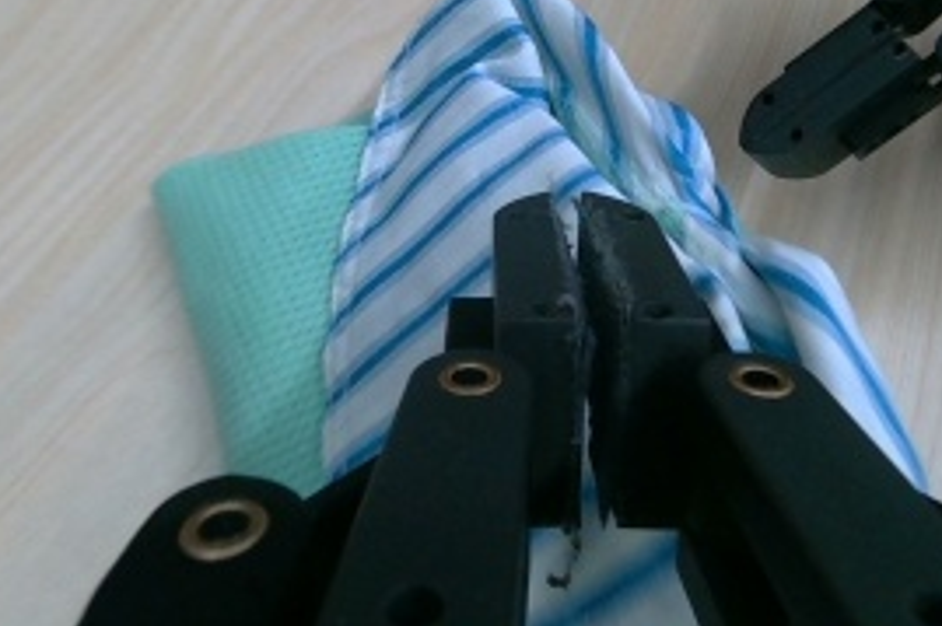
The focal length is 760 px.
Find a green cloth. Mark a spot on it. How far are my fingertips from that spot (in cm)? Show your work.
Where the fingertips would meet: pixel (565, 260), depth: about 11.4 cm
Green cloth: pixel (257, 264), depth: about 17.4 cm
Forward = object depth - fingertip depth = 17.4 - 11.4 = 6.0 cm
Right of the fingertips: about -6.5 cm
Down from the fingertips: about 0.5 cm
Straight-line distance = sqrt(forward^2 + right^2 + down^2) = sqrt(6.0^2 + (-6.5)^2 + 0.5^2) = 8.9 cm
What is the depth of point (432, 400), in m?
0.07
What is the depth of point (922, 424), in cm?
18.5
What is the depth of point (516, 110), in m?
0.13
